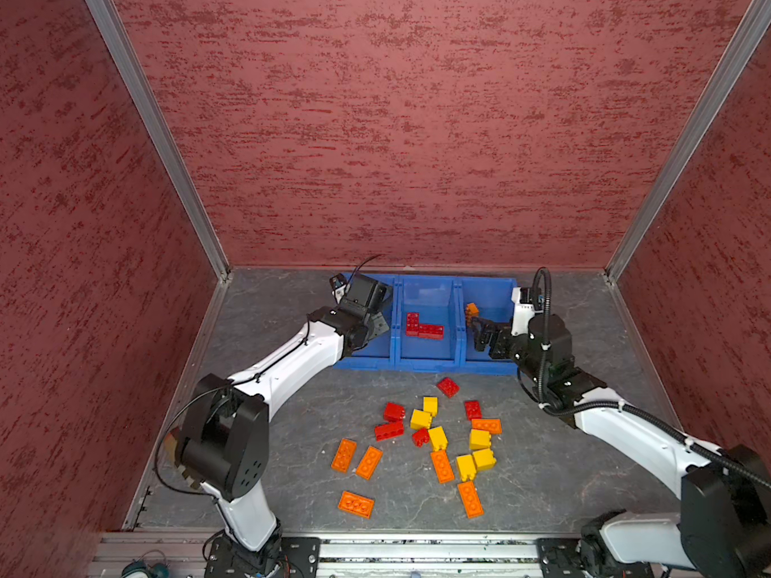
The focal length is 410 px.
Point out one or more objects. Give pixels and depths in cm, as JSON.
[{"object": "yellow brick below", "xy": [439, 440], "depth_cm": 88.6}, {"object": "orange brick", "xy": [446, 474], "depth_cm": 85.8}, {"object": "yellow brick", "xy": [484, 459], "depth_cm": 85.6}, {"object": "orange brick", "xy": [473, 506], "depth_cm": 81.7}, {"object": "yellow brick", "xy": [465, 464], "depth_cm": 85.1}, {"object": "small red brick", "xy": [422, 436], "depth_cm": 88.8}]
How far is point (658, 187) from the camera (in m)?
1.018
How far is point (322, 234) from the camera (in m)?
1.170
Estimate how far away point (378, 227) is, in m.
1.147
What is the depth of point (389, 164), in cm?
99.2
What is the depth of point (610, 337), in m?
1.093
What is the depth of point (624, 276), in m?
1.235
